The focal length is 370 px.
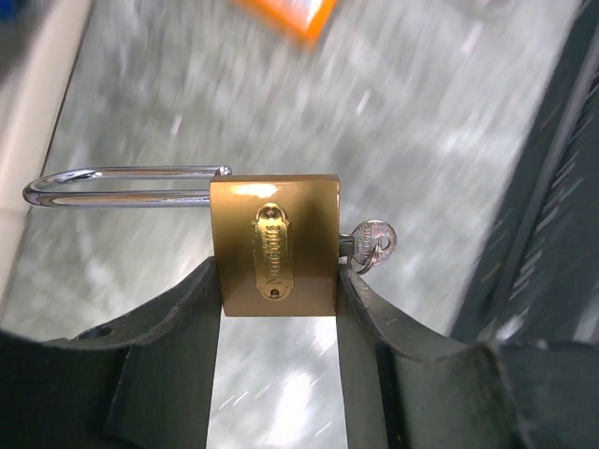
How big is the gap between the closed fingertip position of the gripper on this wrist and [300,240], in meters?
0.023

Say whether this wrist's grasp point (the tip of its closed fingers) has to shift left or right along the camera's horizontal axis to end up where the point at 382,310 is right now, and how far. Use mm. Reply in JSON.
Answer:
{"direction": "right", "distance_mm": 28}

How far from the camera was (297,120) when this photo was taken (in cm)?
27.9

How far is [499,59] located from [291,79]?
0.567ft

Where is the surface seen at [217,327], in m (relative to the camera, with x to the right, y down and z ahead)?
(-0.027, 0.034, 0.124)

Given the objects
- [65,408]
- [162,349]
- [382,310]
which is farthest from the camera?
[382,310]

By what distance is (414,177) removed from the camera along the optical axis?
0.288m

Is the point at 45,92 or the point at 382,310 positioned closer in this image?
the point at 382,310

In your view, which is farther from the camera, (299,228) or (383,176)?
(383,176)

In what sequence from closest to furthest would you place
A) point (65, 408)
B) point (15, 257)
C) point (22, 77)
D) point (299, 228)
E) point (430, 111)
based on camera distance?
1. point (65, 408)
2. point (299, 228)
3. point (22, 77)
4. point (15, 257)
5. point (430, 111)

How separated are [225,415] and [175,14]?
0.302 m

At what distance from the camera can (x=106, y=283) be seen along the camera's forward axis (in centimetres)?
26.3

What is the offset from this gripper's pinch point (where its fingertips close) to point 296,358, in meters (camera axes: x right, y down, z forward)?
(0.004, 0.082, 0.127)

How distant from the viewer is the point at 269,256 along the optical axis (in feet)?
0.436

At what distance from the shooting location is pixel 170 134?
0.270m

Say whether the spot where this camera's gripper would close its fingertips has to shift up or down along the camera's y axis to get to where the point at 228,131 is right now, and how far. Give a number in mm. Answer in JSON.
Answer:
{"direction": "up", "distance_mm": 89}

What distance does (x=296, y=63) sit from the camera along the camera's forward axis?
28.0 cm

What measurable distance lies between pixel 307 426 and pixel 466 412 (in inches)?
10.62

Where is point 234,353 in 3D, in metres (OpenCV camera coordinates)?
(-0.047, 0.094, 0.271)

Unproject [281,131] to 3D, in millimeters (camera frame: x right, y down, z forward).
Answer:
(-13, -72, 278)

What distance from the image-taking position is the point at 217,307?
12.4 cm

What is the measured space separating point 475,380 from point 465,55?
1.056ft

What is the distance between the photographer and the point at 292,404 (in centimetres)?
27.5

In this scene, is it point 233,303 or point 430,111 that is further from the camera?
point 430,111

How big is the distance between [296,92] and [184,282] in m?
0.206

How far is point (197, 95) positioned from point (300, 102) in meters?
0.077

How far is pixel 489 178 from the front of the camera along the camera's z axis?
0.295 meters
